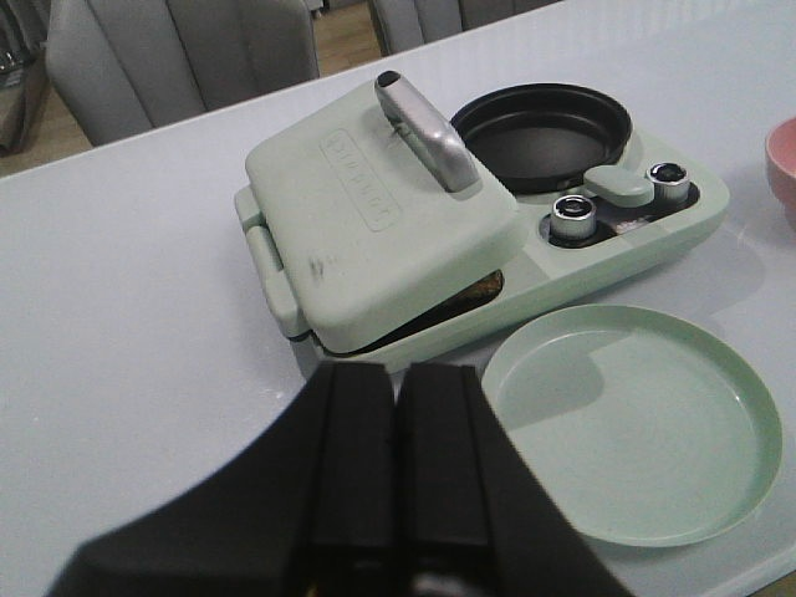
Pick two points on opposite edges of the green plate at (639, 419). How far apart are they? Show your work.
True size ≈ 17.7 cm
Opposite edges: (560, 311), (725, 531)
Size in pixels = √((725 - 560)² + (531 - 311)²) = 275 px
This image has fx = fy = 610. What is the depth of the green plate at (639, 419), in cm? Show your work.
Distance from the camera = focal length × true size / size in pixels = 610 × 17.7 / 275 = 39.3 cm
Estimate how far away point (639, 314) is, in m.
0.456
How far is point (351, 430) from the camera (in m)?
0.093
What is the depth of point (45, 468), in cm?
46.1
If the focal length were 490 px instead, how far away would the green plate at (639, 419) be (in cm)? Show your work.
Distance from the camera = focal length × true size / size in pixels = 490 × 17.7 / 275 = 31.5 cm
